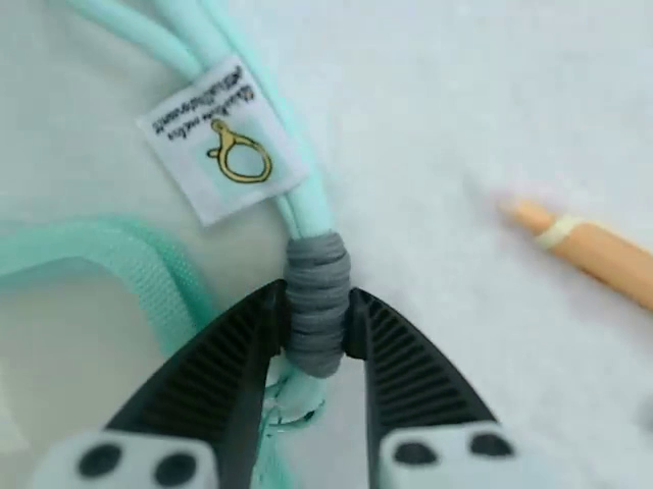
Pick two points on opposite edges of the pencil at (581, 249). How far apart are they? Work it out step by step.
Physical size ~ 1.3 cm
Edge pixels: (572, 265), (597, 224)
Size in the image = sqrt((597 - 572)**2 + (265 - 224)**2) = 48 px
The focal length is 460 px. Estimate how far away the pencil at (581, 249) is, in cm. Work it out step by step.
Distance from the camera = focal length * physical size / size in the image = 460 * 1.3 / 48 = 12.5 cm
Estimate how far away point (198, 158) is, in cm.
12.9
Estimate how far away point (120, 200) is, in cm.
13.6
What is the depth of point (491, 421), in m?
0.085
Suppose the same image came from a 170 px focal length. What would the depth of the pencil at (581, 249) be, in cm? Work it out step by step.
Distance from the camera = focal length * physical size / size in the image = 170 * 1.3 / 48 = 4.6 cm
